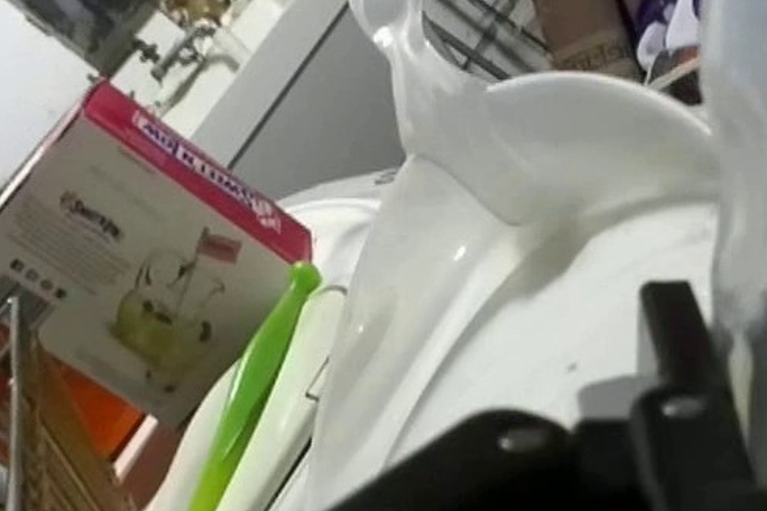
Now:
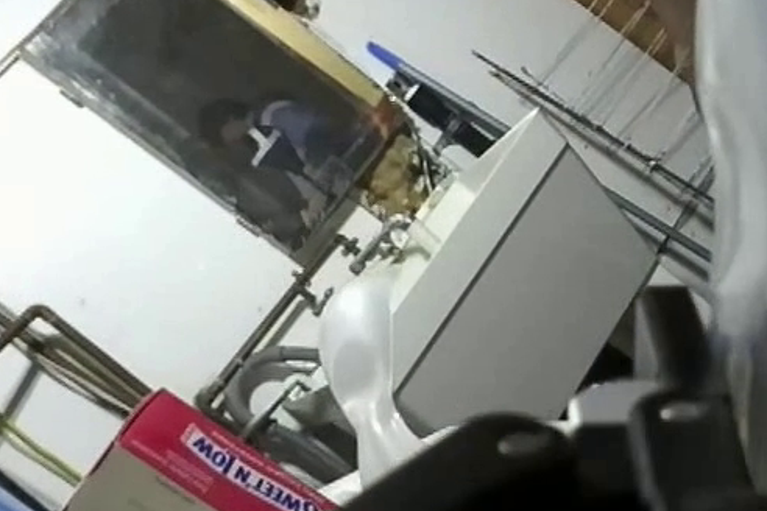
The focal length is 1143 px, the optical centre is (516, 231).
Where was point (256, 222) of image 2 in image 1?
[47, 19]
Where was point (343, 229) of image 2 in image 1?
[141, 34]
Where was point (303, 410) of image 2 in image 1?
hidden
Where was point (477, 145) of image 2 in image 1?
out of view
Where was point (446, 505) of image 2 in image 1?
on the gripper
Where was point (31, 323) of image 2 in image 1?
out of view
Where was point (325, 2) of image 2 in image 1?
out of view
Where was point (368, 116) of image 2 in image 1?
out of view
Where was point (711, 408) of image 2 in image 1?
on the gripper
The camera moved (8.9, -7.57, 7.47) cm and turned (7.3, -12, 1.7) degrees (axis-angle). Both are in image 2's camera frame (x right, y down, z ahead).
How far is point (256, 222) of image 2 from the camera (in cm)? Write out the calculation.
In image 1: (47, 19)
Lens distortion: small
With the camera's turn undone = (47, 19) rotated by (-7.3, 12, -1.7) degrees = (309, 185)
Parallax in x = 309 - 256 = 53 px
Pixels from centre = 309 - 516 = -207 px
Depth = (focal length * move right - pixels from centre * move ahead) / parallax = (1143 * 8.9 - (-207) * 7.47) / 53 = (10172.7 - (-1546.29)) / 53 = 11718.99 / 53 = 221.1 cm
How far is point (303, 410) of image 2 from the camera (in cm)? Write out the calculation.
In image 1: hidden, so can't triangulate
Depth by eye: about 204.4 cm
